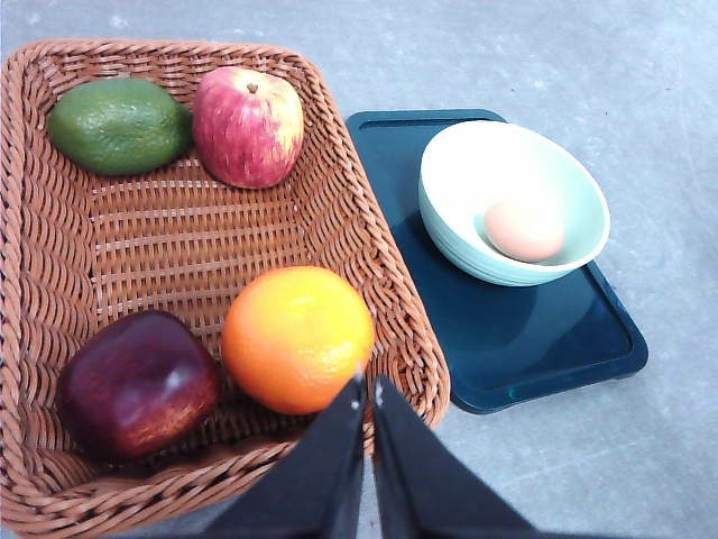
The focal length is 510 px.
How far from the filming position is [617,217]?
460 millimetres

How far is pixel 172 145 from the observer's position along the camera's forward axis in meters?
0.328

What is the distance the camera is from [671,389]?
362 mm

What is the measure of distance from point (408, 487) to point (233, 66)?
35.7 cm

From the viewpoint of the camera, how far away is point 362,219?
0.307m

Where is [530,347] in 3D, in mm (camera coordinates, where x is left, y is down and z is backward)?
(-108, 54, -351)

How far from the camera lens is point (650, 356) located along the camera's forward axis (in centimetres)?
37.5

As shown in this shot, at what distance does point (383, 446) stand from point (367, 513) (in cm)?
19.6

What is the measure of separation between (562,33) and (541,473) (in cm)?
55.5

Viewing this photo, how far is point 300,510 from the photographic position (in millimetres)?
73

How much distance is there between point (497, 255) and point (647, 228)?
226 mm

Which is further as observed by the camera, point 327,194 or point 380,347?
point 327,194

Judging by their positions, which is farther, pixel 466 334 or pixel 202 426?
pixel 466 334

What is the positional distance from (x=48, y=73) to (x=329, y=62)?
245 mm

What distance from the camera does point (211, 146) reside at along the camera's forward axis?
0.319 metres

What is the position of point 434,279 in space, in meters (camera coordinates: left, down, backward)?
(-0.044, 0.007, -0.367)

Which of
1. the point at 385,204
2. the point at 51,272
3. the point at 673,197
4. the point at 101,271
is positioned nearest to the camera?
the point at 51,272

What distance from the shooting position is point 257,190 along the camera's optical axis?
362mm

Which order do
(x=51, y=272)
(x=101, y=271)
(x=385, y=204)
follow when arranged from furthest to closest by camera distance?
(x=385, y=204) → (x=101, y=271) → (x=51, y=272)

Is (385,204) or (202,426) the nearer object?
(202,426)

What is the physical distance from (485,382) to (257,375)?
15.4 centimetres

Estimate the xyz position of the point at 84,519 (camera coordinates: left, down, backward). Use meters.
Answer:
(0.102, 0.089, -0.181)

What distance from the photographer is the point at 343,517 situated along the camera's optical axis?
3.33 inches
